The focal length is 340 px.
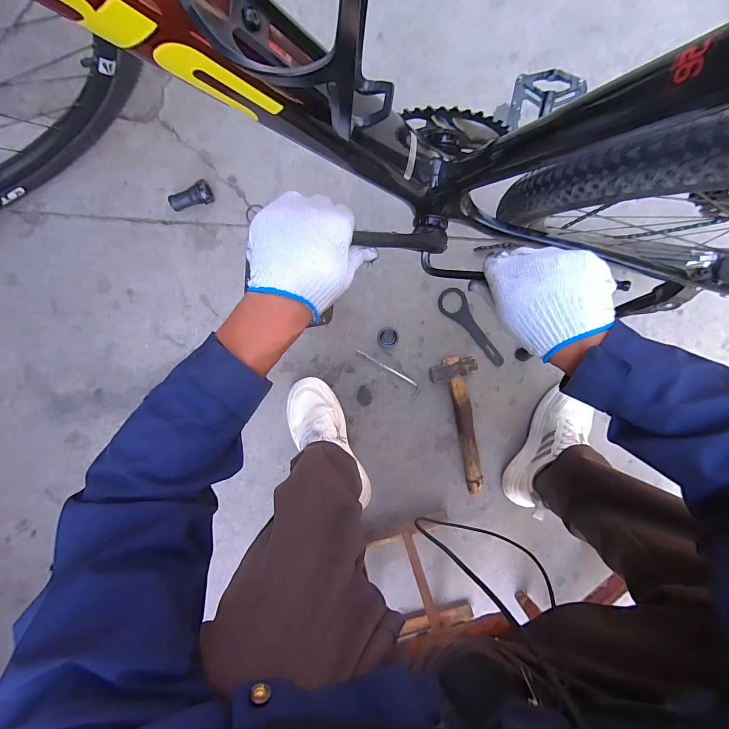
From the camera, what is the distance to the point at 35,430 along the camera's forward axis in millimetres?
709

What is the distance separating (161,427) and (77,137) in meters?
0.637

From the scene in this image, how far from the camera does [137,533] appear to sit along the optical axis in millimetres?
237

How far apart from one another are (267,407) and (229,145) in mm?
519

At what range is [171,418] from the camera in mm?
271

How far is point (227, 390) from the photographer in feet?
0.937

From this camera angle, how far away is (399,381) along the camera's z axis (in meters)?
0.724

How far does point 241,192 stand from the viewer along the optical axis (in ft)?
2.207

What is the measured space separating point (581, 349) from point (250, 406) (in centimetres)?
30.3

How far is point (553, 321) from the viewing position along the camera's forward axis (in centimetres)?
31.4

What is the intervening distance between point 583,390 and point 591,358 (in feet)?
0.114

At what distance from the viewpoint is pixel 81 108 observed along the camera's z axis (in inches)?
21.78

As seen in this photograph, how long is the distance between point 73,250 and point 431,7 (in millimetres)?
832

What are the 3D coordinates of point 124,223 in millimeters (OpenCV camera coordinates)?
(-461, -271, 656)

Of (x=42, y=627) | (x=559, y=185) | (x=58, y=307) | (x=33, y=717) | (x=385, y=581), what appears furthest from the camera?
(x=385, y=581)

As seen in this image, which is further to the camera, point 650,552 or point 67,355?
point 67,355

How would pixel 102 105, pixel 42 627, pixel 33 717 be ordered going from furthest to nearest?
pixel 102 105
pixel 42 627
pixel 33 717

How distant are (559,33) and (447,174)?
646 mm

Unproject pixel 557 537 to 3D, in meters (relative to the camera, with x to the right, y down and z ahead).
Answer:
(0.436, 0.390, 0.771)

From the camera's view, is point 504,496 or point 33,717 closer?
point 33,717

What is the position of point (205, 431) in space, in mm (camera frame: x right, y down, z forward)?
(-130, 55, 281)

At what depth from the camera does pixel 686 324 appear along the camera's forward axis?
28.94 inches
